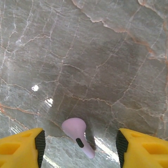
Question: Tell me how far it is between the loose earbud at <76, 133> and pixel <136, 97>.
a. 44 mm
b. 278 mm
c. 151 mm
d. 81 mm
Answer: a

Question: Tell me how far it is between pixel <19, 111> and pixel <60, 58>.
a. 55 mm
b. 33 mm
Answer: a

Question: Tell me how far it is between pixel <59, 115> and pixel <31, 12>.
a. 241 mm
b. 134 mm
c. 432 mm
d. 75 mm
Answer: d

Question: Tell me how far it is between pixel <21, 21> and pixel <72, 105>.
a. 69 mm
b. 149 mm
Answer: a

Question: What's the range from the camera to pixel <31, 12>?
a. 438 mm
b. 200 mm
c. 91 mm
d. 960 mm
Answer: c

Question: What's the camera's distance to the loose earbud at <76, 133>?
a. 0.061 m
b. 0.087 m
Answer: b

